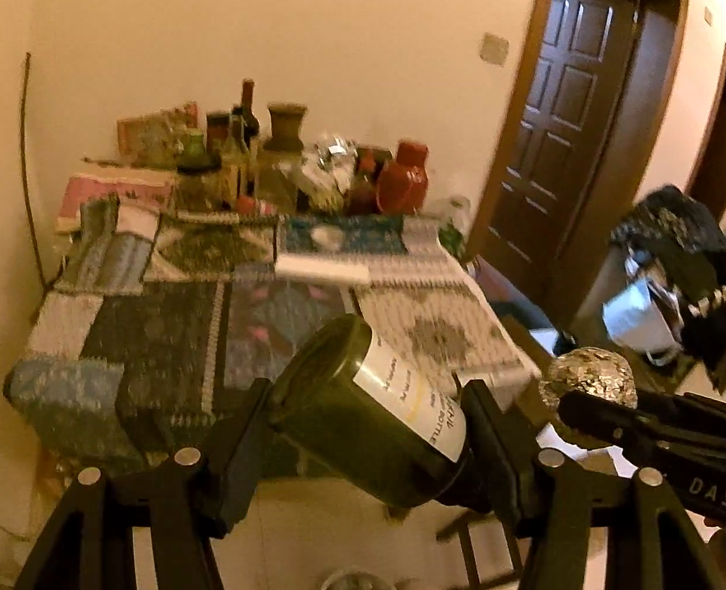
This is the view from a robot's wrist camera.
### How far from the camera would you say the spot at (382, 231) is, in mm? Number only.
733

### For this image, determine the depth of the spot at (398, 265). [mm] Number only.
659

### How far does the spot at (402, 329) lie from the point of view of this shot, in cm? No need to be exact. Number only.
52

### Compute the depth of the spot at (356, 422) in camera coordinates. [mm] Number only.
87

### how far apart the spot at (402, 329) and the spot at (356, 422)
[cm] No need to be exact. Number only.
44

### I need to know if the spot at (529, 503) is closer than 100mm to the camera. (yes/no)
Yes

